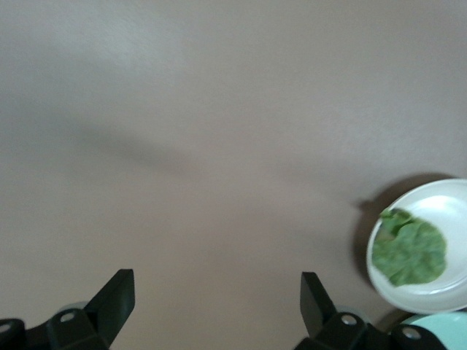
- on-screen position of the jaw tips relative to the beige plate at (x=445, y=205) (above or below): below
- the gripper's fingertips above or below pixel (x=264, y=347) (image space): above
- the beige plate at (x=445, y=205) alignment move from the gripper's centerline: right: 11.6 in, up: 0.2 in
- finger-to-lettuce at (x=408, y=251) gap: 12.8 in
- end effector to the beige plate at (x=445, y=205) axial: 8.6 in
